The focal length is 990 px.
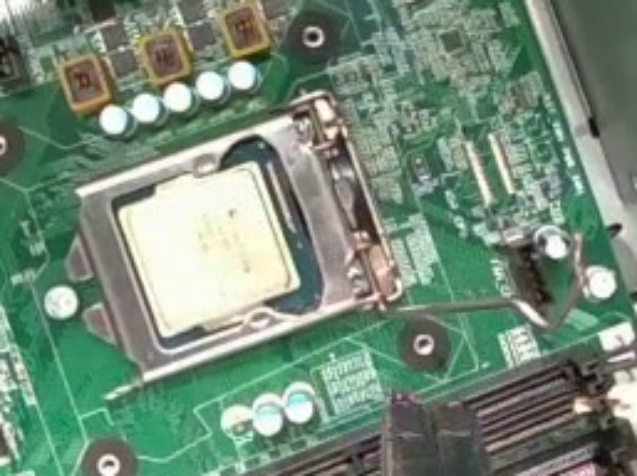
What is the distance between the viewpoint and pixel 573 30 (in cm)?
23.0

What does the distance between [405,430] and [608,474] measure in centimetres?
9.1

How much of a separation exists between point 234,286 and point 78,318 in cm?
3.6

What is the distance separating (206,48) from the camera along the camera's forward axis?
22.4 centimetres

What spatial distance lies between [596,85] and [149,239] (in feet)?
0.359

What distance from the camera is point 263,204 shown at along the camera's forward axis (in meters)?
0.221

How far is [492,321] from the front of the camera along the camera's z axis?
229 millimetres

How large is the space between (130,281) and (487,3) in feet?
0.339

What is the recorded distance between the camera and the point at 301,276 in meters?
0.223

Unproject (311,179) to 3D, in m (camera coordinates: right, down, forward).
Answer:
(-0.001, -0.013, 0.220)

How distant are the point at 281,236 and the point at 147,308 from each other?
33mm

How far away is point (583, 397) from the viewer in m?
0.225

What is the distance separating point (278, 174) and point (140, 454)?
7.0 centimetres

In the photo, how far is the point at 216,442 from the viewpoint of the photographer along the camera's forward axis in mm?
229

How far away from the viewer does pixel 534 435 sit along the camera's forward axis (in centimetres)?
22.7

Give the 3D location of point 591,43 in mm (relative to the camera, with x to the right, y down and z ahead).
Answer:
(63, -45, 221)

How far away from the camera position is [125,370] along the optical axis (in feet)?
0.746

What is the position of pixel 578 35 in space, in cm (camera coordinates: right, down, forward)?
(6.2, -4.8, 22.7)
